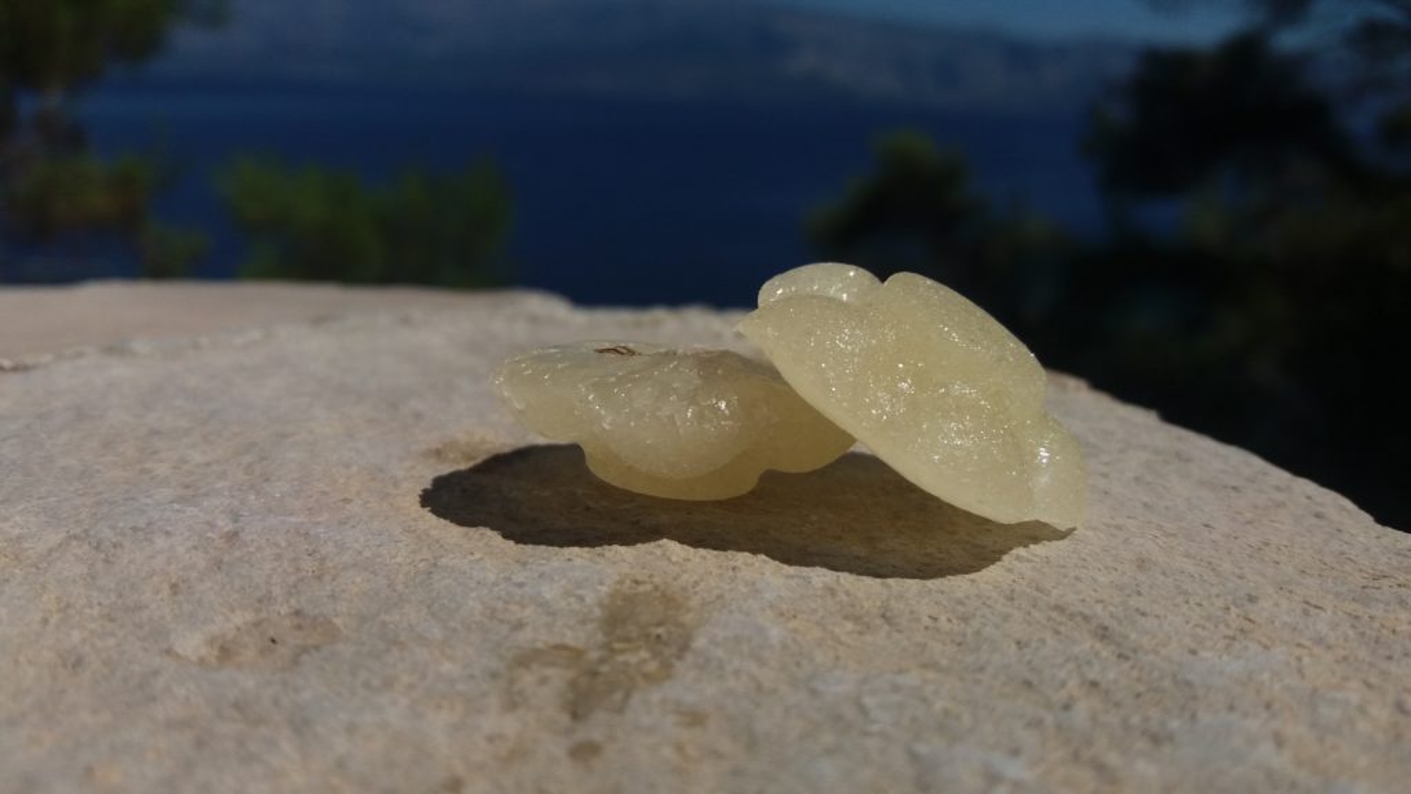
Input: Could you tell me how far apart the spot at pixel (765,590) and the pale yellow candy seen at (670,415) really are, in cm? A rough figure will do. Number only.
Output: 2
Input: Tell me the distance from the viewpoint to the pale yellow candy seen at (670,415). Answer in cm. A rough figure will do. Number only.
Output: 16
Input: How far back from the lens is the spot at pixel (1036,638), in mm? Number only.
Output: 145
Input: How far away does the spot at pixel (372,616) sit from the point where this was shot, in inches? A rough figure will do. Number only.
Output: 6
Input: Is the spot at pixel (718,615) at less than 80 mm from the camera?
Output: No
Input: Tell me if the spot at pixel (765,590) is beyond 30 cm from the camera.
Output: No
